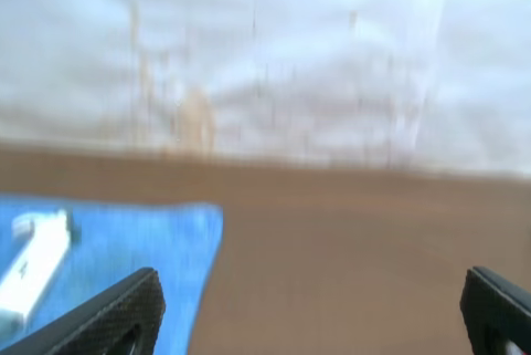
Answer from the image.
1. How far do the arm's fingertips sit from the cloth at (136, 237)? [cm]
37.0
